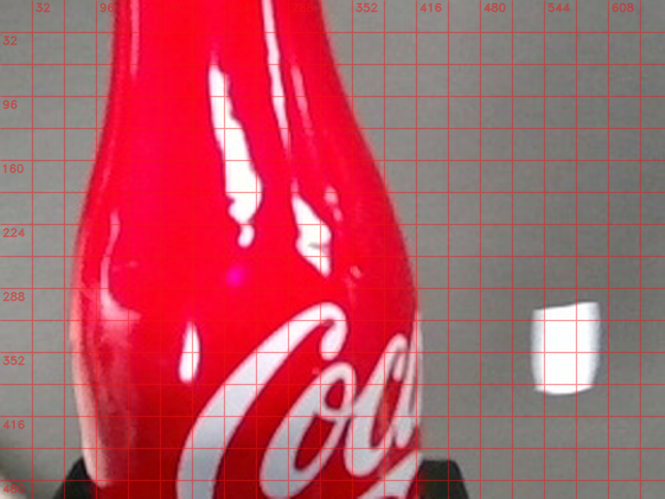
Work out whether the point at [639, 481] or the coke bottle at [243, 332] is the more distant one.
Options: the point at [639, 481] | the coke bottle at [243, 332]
the point at [639, 481]
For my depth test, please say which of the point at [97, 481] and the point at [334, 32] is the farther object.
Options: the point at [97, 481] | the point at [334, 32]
the point at [334, 32]
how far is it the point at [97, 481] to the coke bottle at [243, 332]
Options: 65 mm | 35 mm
35 mm
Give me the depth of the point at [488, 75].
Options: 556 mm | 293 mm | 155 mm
293 mm
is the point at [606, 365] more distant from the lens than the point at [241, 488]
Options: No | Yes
Yes
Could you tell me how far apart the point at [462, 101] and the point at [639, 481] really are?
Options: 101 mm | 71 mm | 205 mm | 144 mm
144 mm
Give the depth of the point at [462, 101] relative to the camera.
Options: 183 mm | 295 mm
295 mm
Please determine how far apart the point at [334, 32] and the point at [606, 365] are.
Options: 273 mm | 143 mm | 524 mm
143 mm
